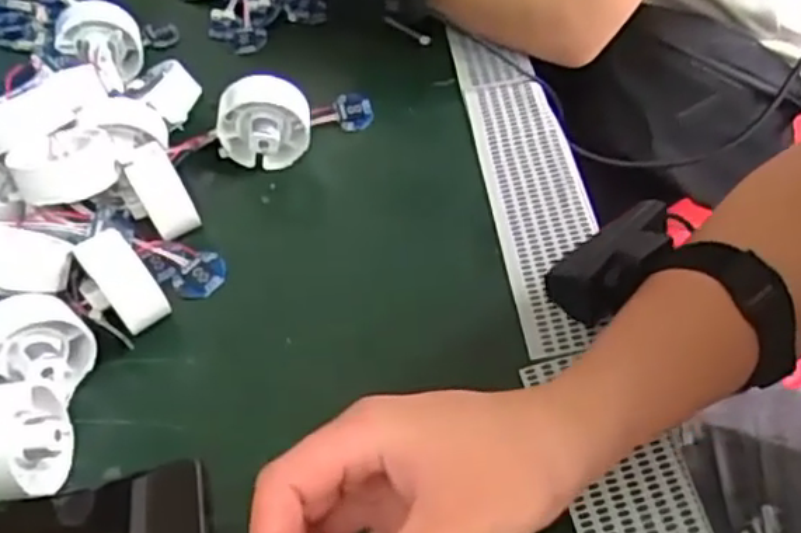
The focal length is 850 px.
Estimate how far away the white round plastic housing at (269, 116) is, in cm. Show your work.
Opposite edges: (264, 74), (264, 170)
Physical size: about 6.0 cm
Size in pixels = 170 - 74 = 96 px
Distance from the camera = focal length * physical size / size in pixels = 850 * 6.0 / 96 = 53.1 cm
